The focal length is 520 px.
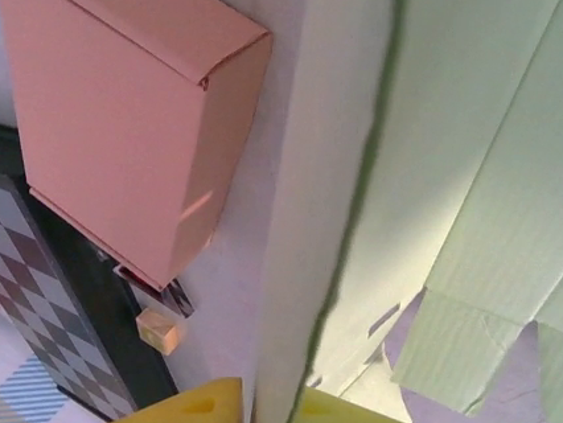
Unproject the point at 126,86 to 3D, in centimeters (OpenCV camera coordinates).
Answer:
(-5.8, -4.6, 18.9)

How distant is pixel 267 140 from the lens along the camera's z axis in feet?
0.750

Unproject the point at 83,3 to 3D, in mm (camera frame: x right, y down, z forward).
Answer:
(-68, -71, 173)

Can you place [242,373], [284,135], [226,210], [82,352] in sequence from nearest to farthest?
[284,135]
[226,210]
[242,373]
[82,352]

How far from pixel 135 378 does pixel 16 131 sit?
228 mm

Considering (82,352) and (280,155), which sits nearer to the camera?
(280,155)

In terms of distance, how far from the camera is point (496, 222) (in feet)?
0.566

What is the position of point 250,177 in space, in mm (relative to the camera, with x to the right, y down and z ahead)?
(-15, -16, 250)

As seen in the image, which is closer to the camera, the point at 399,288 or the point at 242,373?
the point at 399,288

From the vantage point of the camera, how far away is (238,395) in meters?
0.082

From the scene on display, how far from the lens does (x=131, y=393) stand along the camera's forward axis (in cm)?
43.8

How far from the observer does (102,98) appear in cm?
20.2

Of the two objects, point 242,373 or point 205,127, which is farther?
point 242,373

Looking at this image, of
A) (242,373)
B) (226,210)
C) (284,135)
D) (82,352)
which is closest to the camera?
(284,135)

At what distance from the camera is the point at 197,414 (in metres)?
0.075

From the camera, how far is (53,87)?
0.216 m

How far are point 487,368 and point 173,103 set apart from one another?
0.488 feet

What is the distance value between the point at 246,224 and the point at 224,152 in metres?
0.061

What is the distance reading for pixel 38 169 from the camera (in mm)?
270

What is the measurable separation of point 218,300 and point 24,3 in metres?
0.213

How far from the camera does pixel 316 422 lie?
2.87 inches

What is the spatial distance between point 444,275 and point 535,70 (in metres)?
0.077

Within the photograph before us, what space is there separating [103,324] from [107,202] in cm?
17.6
